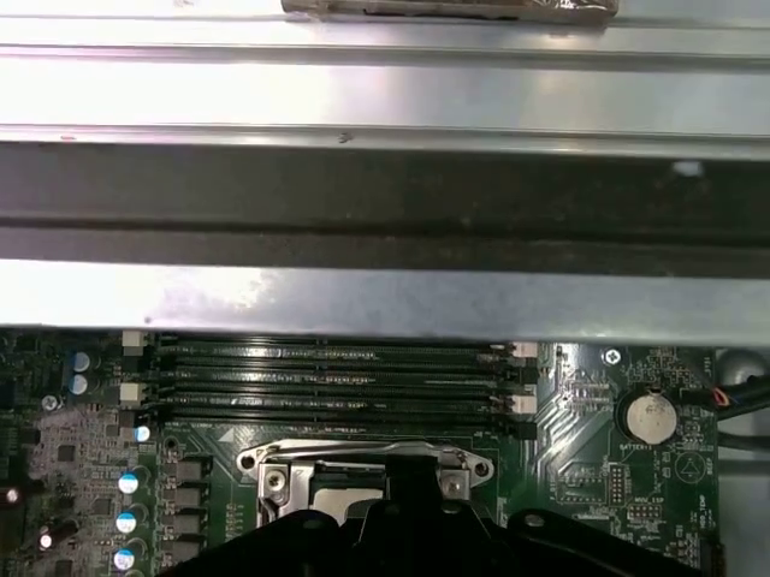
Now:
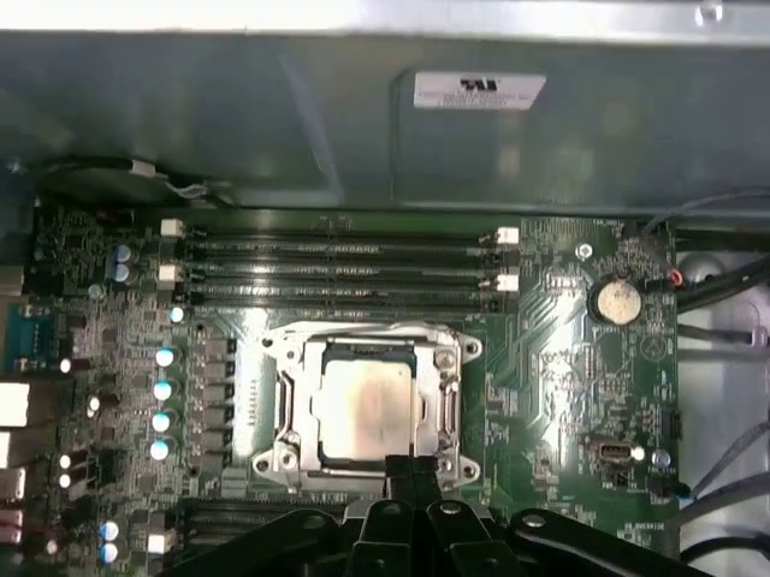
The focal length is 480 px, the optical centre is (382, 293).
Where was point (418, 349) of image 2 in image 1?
hidden
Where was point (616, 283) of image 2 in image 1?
[648, 396]
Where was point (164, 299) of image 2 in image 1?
[126, 419]
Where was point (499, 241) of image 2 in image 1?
[515, 353]
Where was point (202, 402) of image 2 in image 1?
[173, 530]
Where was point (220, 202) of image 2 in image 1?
hidden
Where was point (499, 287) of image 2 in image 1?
[515, 408]
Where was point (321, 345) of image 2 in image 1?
[309, 469]
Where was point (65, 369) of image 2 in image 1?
[13, 498]
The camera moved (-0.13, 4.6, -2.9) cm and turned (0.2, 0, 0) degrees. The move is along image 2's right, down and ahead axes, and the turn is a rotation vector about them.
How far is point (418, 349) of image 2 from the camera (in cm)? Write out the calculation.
Match in image 1: hidden, so can't triangulate
Depth ~ 21.3 cm
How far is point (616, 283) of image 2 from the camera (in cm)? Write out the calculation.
Match in image 1: (648, 396)
Lens distortion: small
Without the rotation = (648, 396) rotated by (-0.2, 0, 0) degrees = (648, 398)
Shift in y = 398 - 283 = 115 px
Pixels from centre = 398 - 293 = 105 px
Depth = (focal length * move down - pixels from centre * move ahead) / shift = (480 * 4.6 - 105 * (-2.9)) / 115 = (2208 - (-304.5)) / 115 = 2512.5 / 115 = 21.8 cm
